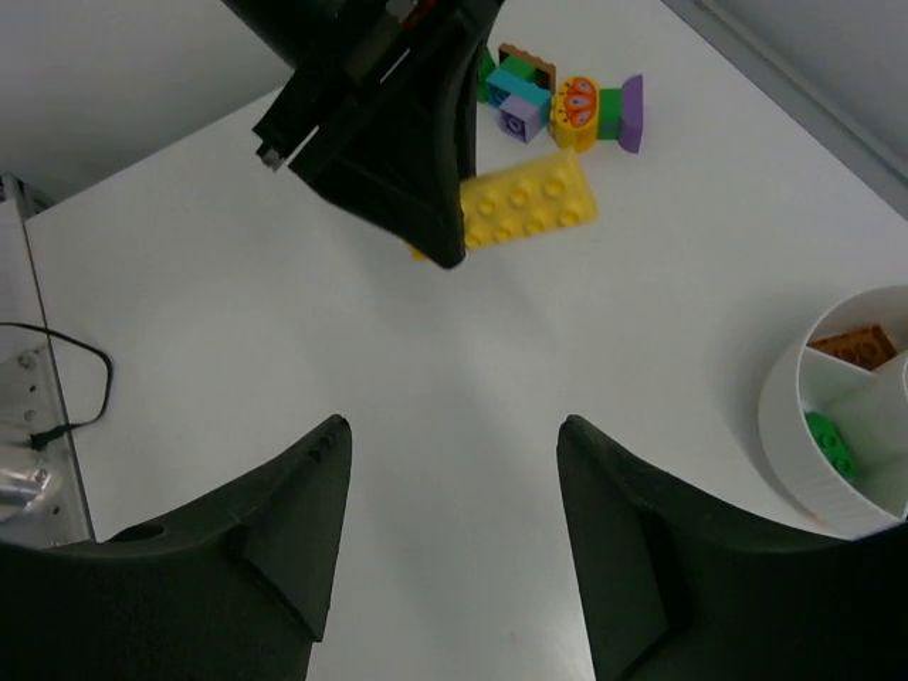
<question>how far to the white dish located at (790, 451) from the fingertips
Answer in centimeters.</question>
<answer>27.8 cm</answer>
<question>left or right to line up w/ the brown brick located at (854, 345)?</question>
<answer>right</answer>
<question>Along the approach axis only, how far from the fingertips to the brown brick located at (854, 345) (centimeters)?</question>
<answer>16.0 cm</answer>
